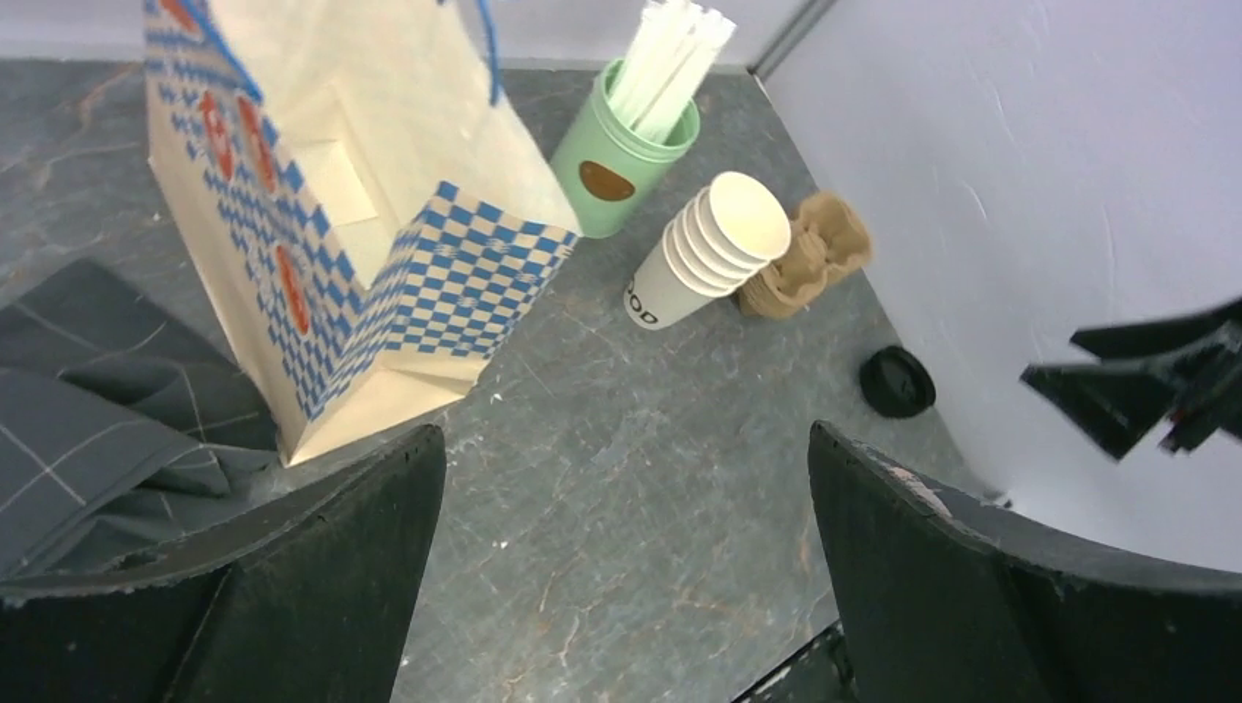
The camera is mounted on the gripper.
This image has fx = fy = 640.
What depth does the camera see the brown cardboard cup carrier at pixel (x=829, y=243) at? 82.1 cm
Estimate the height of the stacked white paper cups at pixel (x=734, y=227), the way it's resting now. 18.5 cm
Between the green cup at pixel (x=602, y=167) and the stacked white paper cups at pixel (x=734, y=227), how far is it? 14.0 cm
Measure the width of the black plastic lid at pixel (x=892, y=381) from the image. 9.6 cm
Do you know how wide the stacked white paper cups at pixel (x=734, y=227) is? 8.5 cm
